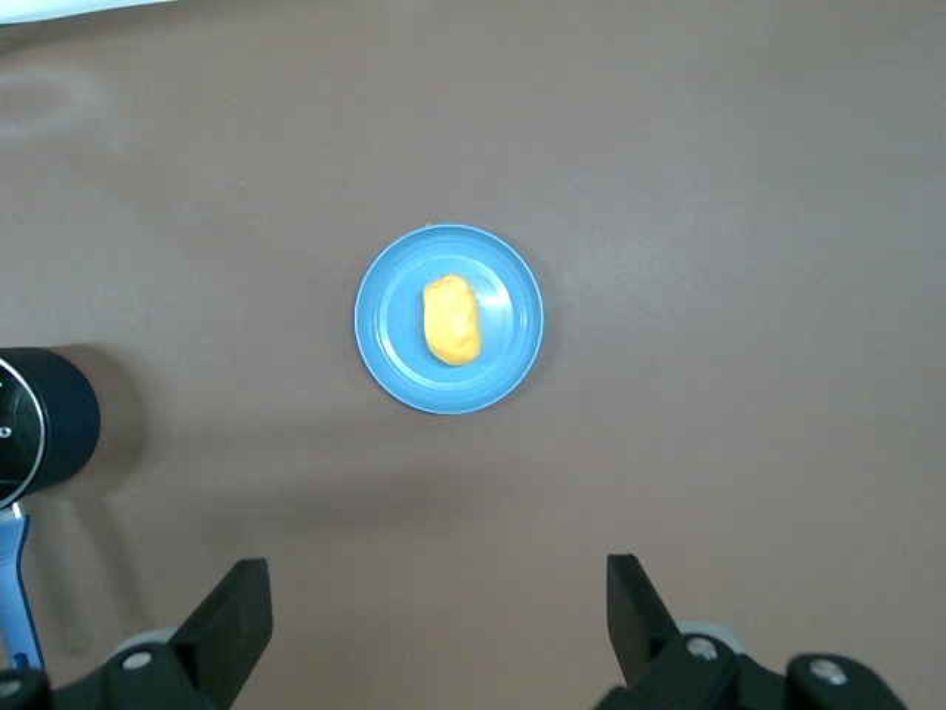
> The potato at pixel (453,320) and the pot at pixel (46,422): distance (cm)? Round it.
Somewhere around 41 centimetres.
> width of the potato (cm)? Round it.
Close to 5 centimetres.
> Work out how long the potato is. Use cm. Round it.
Roughly 9 centimetres at its longest.
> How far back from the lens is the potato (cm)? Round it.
Its depth is about 57 centimetres.
